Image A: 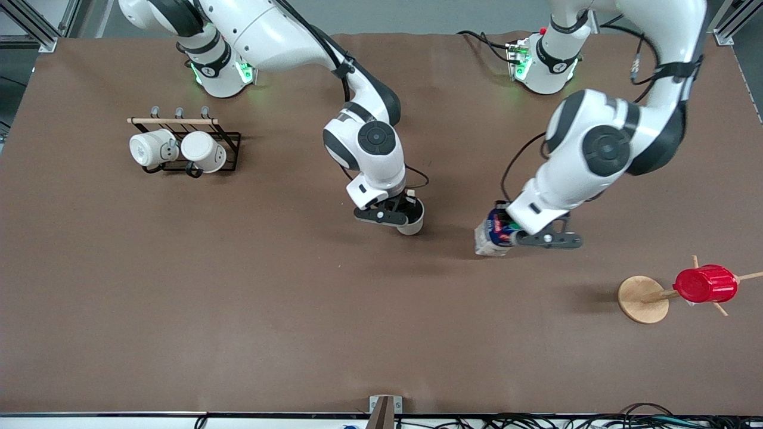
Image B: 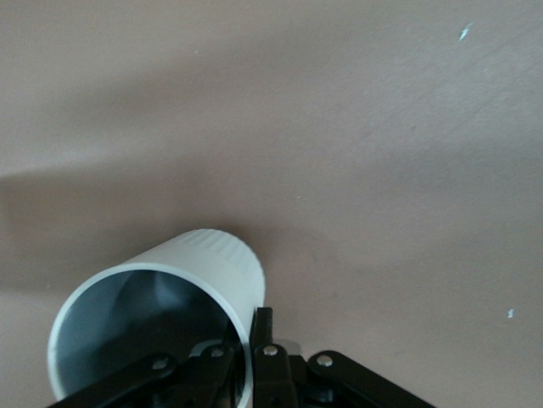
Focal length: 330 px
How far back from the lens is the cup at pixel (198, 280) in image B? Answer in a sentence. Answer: The distance between the lens and the cup at pixel (198, 280) in image B is 13.3 cm.
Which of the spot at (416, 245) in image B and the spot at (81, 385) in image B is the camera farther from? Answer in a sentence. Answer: Of the spot at (416, 245) in image B and the spot at (81, 385) in image B, the one with the larger depth is the spot at (416, 245) in image B.
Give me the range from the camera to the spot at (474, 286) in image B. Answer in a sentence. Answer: The depth of the spot at (474, 286) in image B is 21.2 cm.
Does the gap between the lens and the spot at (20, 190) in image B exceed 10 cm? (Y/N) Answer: Y
